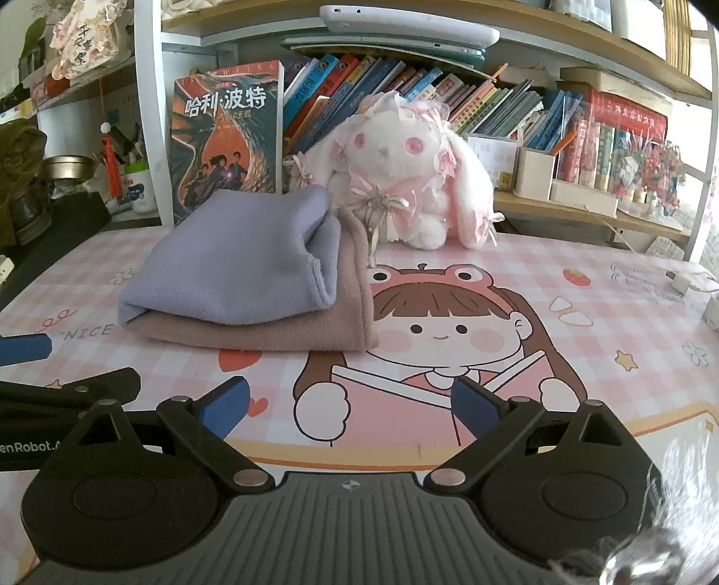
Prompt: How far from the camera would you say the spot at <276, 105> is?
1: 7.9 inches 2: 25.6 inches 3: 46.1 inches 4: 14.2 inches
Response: 4: 14.2 inches

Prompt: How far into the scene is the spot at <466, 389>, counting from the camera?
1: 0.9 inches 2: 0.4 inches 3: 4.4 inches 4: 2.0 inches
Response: 3: 4.4 inches

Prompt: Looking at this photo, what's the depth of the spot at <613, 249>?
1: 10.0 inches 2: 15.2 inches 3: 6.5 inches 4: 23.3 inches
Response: 2: 15.2 inches

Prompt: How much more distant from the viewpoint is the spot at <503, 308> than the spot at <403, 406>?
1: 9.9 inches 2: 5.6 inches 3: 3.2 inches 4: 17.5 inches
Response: 3: 3.2 inches

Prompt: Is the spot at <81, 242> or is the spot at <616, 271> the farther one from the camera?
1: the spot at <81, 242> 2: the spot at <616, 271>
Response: 1: the spot at <81, 242>

